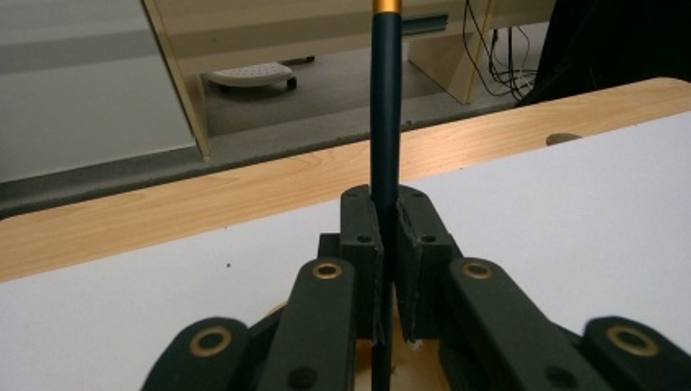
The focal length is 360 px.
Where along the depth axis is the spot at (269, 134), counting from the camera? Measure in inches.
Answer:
About 57.9 inches from the camera.
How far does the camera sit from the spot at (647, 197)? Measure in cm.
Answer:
About 27.5 centimetres from the camera.
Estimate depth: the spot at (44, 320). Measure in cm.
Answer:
I'd say 21.2 centimetres.
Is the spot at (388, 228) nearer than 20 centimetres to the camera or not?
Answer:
Yes.
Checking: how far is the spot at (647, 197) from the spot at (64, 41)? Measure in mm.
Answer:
Best guess: 1319 millimetres.
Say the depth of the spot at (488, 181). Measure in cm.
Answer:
I'd say 29.4 centimetres.
